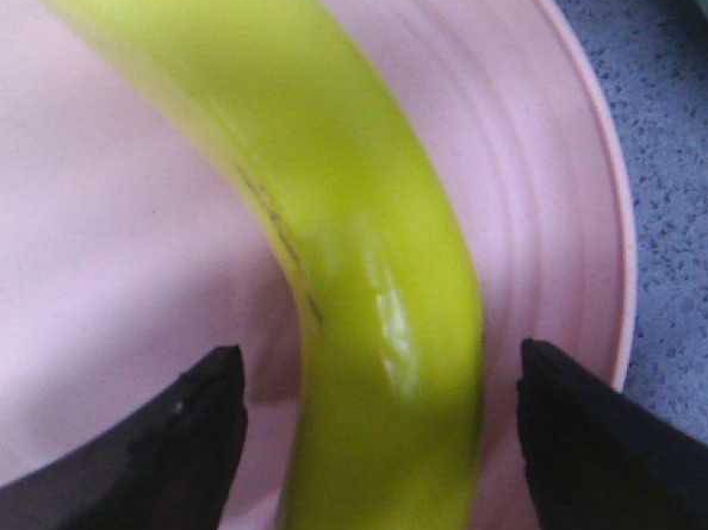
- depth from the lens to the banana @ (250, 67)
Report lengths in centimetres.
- 10 cm
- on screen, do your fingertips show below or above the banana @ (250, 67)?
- Below
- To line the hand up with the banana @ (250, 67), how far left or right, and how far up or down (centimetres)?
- Left: 2 cm / up: 7 cm
